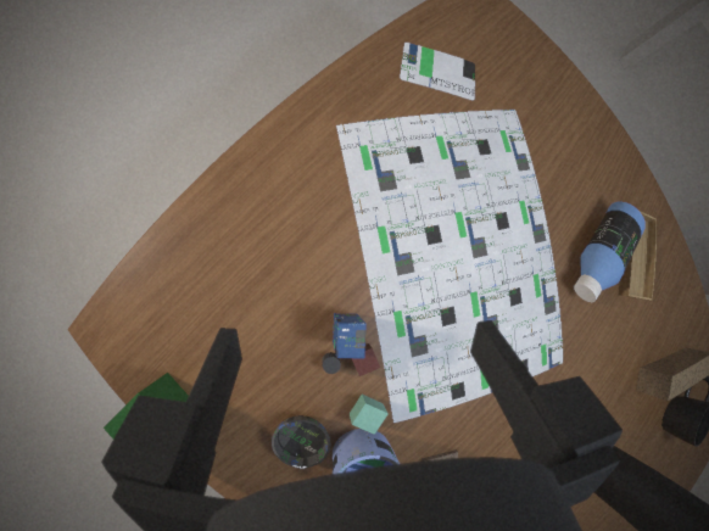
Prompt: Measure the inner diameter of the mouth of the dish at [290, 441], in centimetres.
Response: 5.0

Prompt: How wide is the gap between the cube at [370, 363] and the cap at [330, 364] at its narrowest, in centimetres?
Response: 1.0

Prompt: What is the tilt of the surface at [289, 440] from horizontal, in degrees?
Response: 0

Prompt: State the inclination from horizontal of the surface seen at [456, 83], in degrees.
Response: 0

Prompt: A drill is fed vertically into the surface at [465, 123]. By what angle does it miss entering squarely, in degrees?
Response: 0

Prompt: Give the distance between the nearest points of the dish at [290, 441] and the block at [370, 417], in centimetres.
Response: 2.4

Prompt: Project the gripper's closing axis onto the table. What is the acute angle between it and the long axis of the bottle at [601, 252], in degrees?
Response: 43

